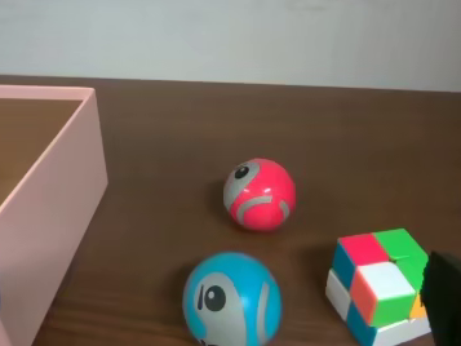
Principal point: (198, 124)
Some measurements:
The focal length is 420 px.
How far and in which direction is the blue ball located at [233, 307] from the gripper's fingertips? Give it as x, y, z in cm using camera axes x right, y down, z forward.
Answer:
1.9, 6.6, 13.6
